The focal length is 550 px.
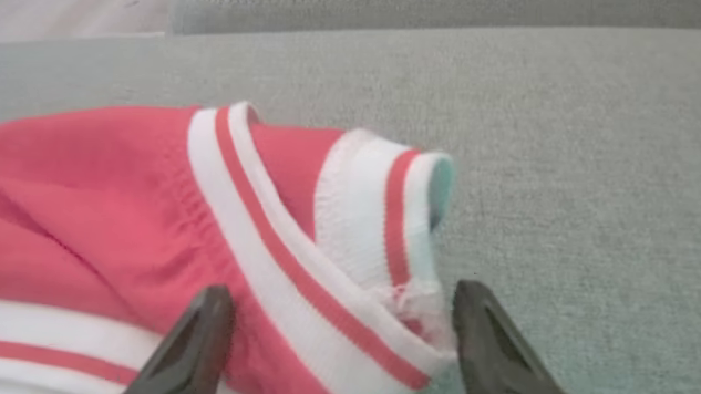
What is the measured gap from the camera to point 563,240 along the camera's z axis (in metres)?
0.155

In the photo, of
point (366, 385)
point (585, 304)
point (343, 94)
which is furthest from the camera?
point (343, 94)

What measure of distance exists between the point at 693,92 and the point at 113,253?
21.7 cm

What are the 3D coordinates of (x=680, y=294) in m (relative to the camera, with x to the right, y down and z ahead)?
(0.085, 0.025, 0.140)

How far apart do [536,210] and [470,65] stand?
9.8cm

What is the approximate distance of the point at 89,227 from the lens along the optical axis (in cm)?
12.3

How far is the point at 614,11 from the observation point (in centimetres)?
40.0

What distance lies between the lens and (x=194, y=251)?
4.45 inches

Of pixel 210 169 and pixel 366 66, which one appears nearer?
pixel 210 169

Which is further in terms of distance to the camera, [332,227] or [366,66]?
[366,66]

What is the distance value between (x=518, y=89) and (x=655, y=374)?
0.129 metres

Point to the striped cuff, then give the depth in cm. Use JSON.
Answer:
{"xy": [377, 257], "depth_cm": 9.9}

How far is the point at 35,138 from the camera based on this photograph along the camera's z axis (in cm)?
15.0

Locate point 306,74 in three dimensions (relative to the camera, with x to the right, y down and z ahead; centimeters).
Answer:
(-1.9, -5.2, 24.2)

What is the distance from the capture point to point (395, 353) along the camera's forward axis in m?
0.092

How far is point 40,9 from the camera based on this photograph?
4.265ft

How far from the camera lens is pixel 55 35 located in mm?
1191

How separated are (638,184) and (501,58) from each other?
0.099 metres
